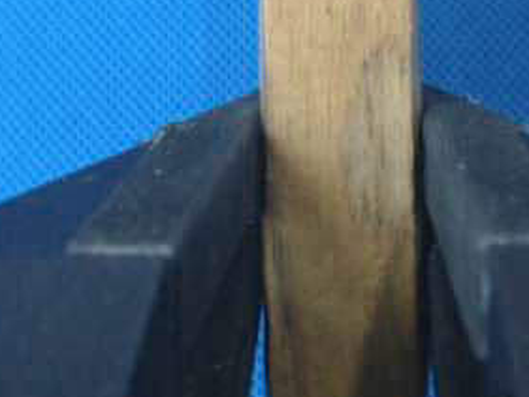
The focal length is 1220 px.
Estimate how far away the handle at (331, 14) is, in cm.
13.4
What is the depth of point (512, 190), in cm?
9.9
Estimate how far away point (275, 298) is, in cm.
13.0
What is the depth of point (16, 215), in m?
0.093
